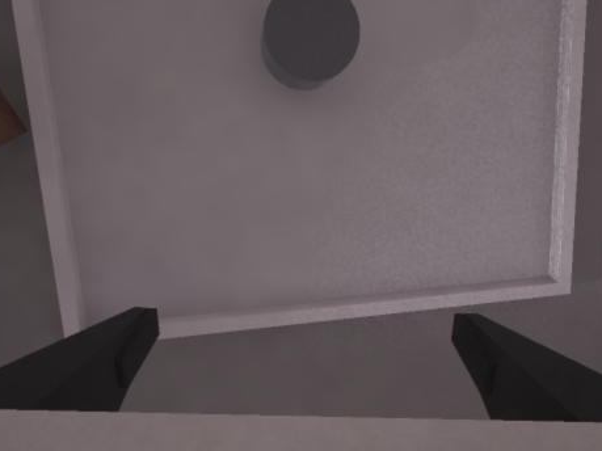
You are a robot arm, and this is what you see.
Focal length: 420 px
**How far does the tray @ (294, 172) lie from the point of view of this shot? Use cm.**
23.3 cm.

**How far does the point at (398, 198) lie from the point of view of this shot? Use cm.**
24.4 cm.

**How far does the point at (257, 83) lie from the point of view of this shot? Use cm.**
22.2 cm.

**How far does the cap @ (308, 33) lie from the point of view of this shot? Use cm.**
19.3 cm.

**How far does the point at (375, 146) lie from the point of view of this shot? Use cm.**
23.7 cm.

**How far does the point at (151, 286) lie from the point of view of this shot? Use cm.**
23.2 cm.

